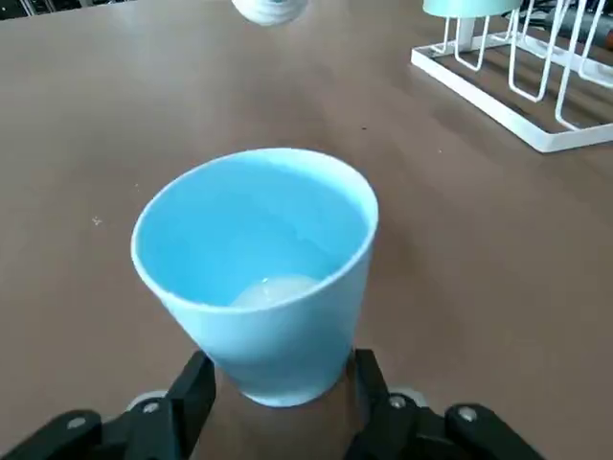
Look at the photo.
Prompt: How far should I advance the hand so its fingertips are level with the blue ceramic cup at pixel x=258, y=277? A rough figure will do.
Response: The fingertips would come level with the blue ceramic cup at pixel x=258, y=277 after a forward move of 2 cm.

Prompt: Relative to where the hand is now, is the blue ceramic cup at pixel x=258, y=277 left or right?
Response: Compared with the jaws, the blue ceramic cup at pixel x=258, y=277 is off to the left.

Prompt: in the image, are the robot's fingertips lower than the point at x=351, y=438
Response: No.

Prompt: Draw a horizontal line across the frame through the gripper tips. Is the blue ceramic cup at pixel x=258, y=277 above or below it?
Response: The blue ceramic cup at pixel x=258, y=277 appears above the gripper tips in the frame.

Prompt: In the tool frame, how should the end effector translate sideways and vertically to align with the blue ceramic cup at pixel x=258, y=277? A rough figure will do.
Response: To center the blue ceramic cup at pixel x=258, y=277 on the tool axis, the gripper moves 1 cm left and 3 cm up.

